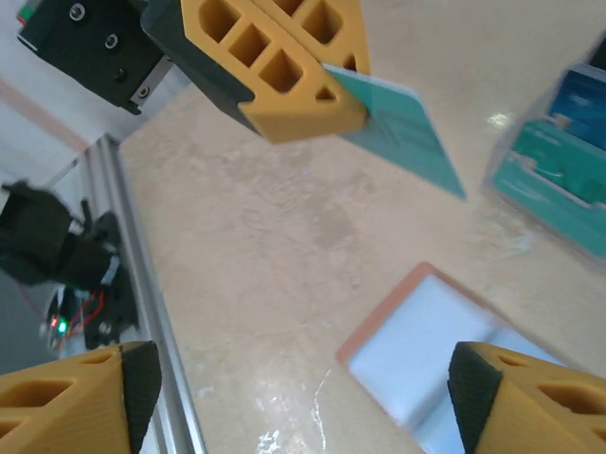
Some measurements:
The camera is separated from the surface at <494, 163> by 31.8 cm.
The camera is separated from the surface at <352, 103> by 11.5 cm.
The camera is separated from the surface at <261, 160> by 45.3 cm.
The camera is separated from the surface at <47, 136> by 64.4 cm.
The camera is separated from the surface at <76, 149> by 68.0 cm.
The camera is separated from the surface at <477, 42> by 39.0 cm.
